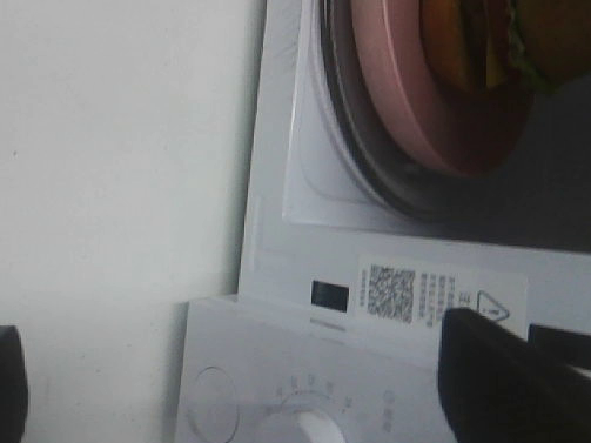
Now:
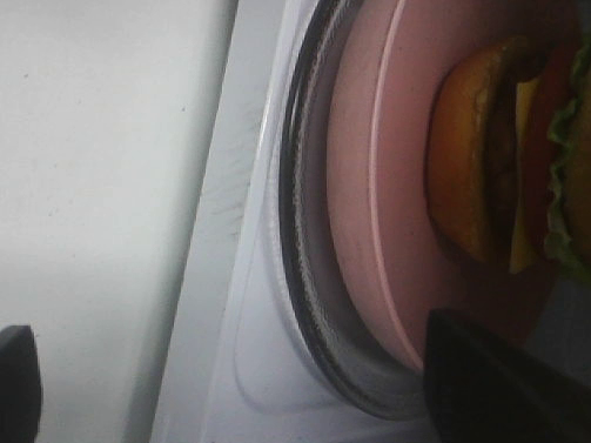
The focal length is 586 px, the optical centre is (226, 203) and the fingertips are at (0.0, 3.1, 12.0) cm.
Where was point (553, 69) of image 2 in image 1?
out of view
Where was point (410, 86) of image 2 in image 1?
out of view
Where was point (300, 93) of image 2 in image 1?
out of view
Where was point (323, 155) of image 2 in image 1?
[349, 1]
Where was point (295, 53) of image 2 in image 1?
out of view
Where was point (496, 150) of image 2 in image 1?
out of view
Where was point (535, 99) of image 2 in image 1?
out of view
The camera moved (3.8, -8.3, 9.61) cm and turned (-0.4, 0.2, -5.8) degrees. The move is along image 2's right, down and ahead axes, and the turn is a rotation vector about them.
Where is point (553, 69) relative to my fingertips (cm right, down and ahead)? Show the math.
Same point in image 1: out of view, so can't triangulate
Depth: about 23.2 cm
Right of the camera: about 12.8 cm
Down from the camera: about -5.2 cm
From the fingertips = (right, down, depth) - fingertips = (12.8, -5.2, 23.2) - (0.0, 3.1, 12.0) = (12.8, -8.3, 11.2) cm
Would the fingertips close on that exact spot? no
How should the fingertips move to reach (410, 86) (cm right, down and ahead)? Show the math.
Same point in image 1: out of view, so can't triangulate
Depth: about 25.4 cm
Right of the camera = (x - centre x) * depth / focal length = (410 - 226) * 25.4 / 586 = 8.0 cm
Down from the camera = (y - centre y) * depth / focal length = (86 - 203) * 25.4 / 586 = -5.1 cm
From the fingertips = (right, down, depth) - fingertips = (8.0, -5.1, 25.4) - (0.0, 3.1, 12.0) = (8.0, -8.2, 13.4) cm
Would the fingertips close on that exact spot? no
